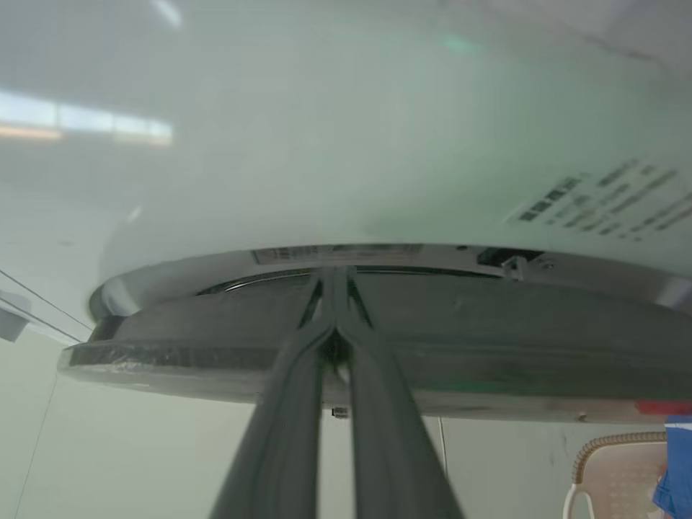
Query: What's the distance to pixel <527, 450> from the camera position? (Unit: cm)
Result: 78.6 centimetres.
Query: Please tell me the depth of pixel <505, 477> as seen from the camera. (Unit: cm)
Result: 83.8 centimetres.
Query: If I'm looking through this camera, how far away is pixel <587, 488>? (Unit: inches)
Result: 19.5 inches.
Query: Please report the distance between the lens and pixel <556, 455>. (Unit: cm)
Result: 70.7 centimetres.
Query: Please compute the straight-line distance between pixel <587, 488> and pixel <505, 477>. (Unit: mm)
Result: 396 millimetres.
